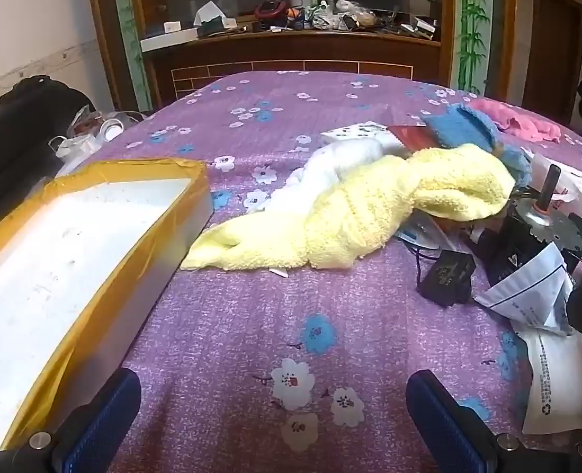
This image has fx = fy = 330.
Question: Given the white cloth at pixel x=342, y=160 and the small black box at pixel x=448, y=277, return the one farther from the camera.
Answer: The white cloth

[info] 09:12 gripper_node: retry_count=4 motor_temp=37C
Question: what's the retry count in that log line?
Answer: the retry count is 4.

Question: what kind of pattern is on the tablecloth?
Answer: white and blue flowers

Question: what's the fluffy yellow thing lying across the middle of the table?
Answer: it's a yellow towel or cloth, bunched up and twisted.

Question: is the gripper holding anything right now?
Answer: no, the gripper's jaws are open and there's nothing between them.

